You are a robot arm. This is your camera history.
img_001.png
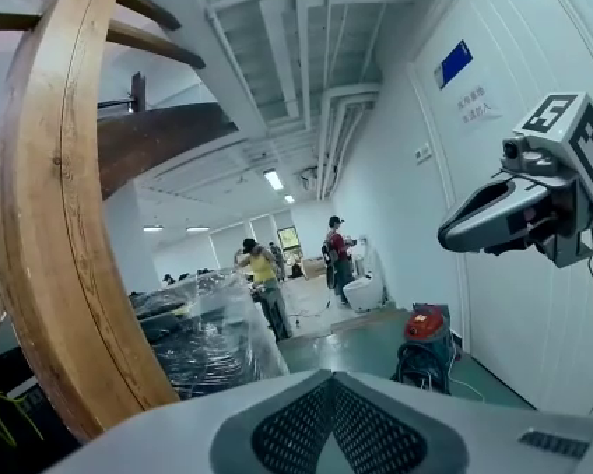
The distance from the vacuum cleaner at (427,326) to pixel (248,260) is 2.6 m.
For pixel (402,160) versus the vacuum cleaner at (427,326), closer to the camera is the vacuum cleaner at (427,326).
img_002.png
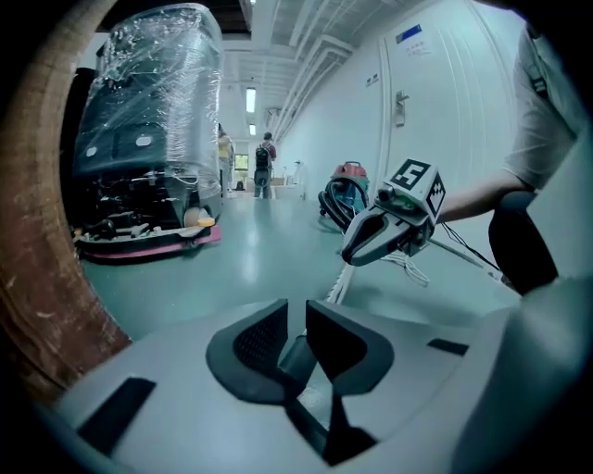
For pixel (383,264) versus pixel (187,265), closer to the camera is pixel (187,265).
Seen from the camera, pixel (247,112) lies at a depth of 3.3 m.
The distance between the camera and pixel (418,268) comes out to 0.4 m.
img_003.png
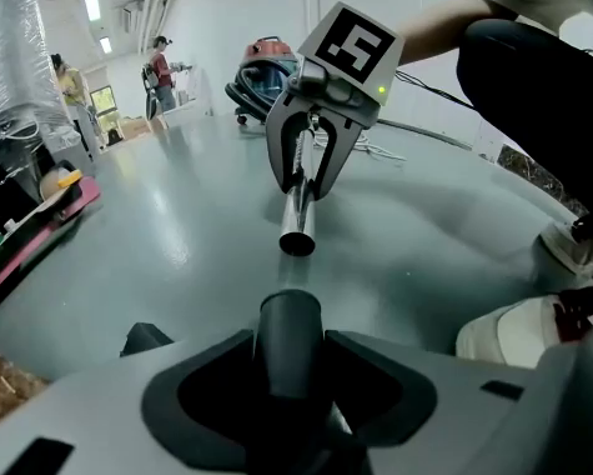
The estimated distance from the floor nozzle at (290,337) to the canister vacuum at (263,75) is 1.1 m.
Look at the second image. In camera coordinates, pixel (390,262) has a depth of 0.5 m.
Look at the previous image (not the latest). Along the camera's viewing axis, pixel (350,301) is 0.3 m out.
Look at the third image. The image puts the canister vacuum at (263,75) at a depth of 0.8 m.
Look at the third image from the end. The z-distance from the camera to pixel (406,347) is 1.1 m.
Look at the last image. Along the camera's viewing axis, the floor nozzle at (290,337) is 0.1 m out.
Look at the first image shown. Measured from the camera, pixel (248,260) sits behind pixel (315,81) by 1.4 m.
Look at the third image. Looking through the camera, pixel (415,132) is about 0.8 m away.
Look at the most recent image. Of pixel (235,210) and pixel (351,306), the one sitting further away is pixel (235,210).
